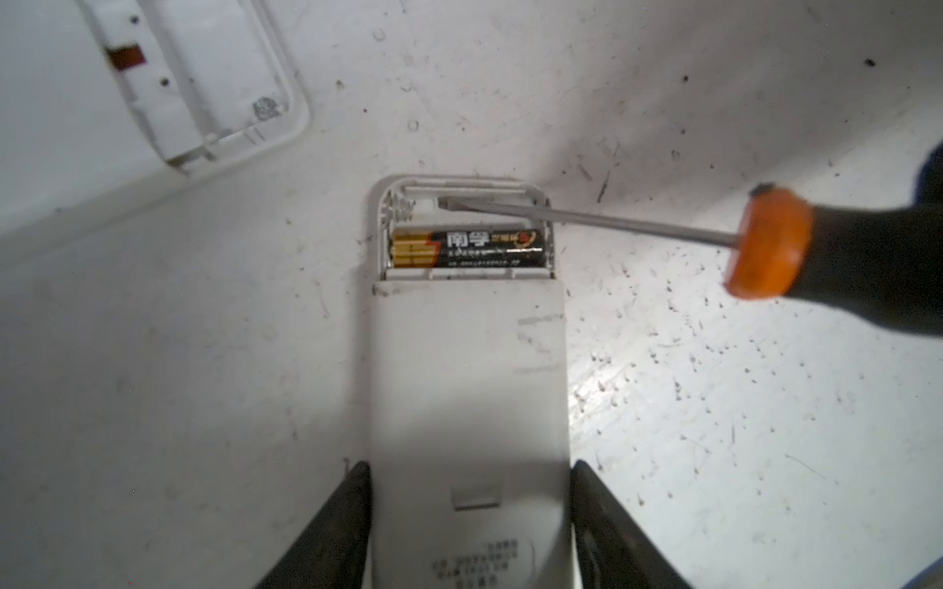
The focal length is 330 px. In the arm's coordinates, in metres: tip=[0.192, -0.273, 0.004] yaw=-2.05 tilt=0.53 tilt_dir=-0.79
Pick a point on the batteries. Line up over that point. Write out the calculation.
Batteries: pixel (466, 248)
Spot straight below the gripper: (466, 478)
Offset right in the image: about 0.000 m
Offset up in the image: about 0.061 m
Image right, in the arm's axes = (cos(yaw), sin(yaw)) = (cos(-2.05), sin(-2.05)) = (-0.461, -0.887)
Image up, in the arm's axes = (-sin(yaw), cos(yaw)) = (0.887, -0.461)
Move = offset right * image right + offset up * image up = 0.000 * (-0.461, -0.887) + 0.061 * (0.887, -0.461) = (0.054, -0.028) m
Target = tip + move = (0.192, -0.273) + (0.054, -0.028) = (0.246, -0.301) m
Distance to move = sqrt(0.054^2 + (-0.028)^2) = 0.061 m
Lined up before moving (within 0.02 m)? 0.061 >= 0.02, so no
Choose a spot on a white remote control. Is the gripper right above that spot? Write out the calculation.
White remote control: pixel (469, 382)
Spot straight below the gripper: (466, 478)
Offset right in the image: about -0.001 m
Offset up in the image: about 0.028 m
Image right, in the arm's axes = (cos(yaw), sin(yaw)) = (cos(-2.05), sin(-2.05)) = (-0.461, -0.887)
Image up, in the arm's axes = (-sin(yaw), cos(yaw)) = (0.887, -0.461)
Move = offset right * image right + offset up * image up = -0.001 * (-0.461, -0.887) + 0.028 * (0.887, -0.461) = (0.025, -0.012) m
Target = tip + move = (0.192, -0.273) + (0.025, -0.012) = (0.217, -0.285) m
Distance to move = sqrt(0.025^2 + (-0.012)^2) = 0.028 m
Lined up (within 0.02 m)? 0.028 >= 0.02, so no
